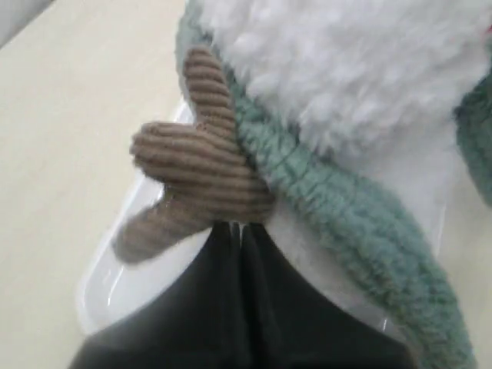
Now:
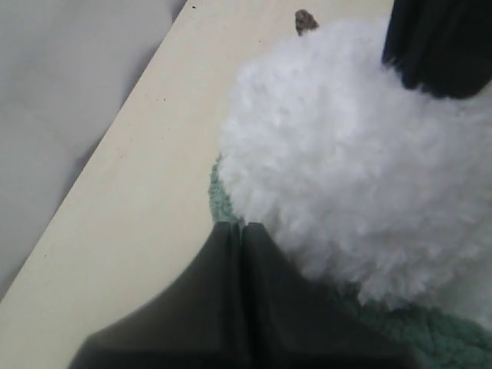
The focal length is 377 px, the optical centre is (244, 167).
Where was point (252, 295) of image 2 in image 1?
on the gripper
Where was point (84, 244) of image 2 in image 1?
[22, 93]
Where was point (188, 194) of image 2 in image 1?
[149, 76]
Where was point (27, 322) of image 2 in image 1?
out of view
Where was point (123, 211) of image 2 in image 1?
[73, 72]
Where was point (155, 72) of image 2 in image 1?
out of view
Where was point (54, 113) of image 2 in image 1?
out of view
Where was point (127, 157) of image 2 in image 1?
[92, 20]
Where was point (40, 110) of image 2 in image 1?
out of view
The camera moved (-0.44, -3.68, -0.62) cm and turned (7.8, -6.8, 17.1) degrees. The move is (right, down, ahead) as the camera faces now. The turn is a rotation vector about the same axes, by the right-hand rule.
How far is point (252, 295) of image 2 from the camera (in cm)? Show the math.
Match in image 1: it moves with the camera, so can't triangulate
Depth: about 8.6 cm
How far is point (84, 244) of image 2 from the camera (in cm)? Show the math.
Match in image 1: (22, 93)
Lens distortion: small
Without the rotation = (22, 93) rotated by (-7.8, 6.8, -17.1) degrees = (76, 205)
Shift in y = 205 - 244 = -39 px
Pixels from centre = 205 - 167 = 38 px
Depth = (focal length * move down - pixels from centre * move ahead) / shift = (377 * (-3.68) - 38 * (-0.62)) / (-39) = (-1387.36 - (-23.56)) / (-39) = -1363.8 / (-39) = 35.0 cm
